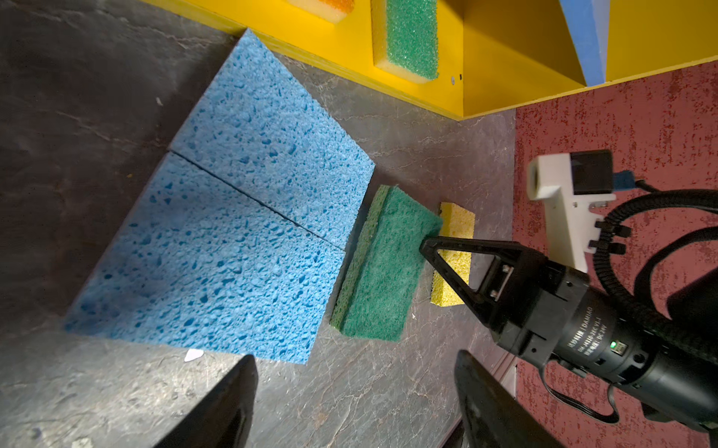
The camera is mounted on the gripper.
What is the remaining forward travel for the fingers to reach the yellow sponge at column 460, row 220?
The axial distance from the jaws to the yellow sponge at column 460, row 220 is 227 millimetres.
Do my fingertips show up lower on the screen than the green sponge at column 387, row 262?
Yes.
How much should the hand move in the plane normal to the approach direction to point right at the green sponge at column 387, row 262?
To center the green sponge at column 387, row 262 on the tool axis, the gripper moves 28 millimetres to the right and 35 millimetres down.
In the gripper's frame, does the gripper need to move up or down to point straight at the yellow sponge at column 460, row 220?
In the gripper frame, pointing straight at the yellow sponge at column 460, row 220 requires the gripper to move down.
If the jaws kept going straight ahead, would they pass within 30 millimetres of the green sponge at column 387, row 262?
No.
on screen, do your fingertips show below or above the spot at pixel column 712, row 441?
The fingertips appear above the spot at pixel column 712, row 441 in the image.
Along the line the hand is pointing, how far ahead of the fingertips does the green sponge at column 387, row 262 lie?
In the gripper's forward direction, the gap from the tips to the green sponge at column 387, row 262 measures 113 millimetres.
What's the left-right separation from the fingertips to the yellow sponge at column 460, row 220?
The TCP must translate sideways to align with the yellow sponge at column 460, row 220, by 136 millimetres to the right.
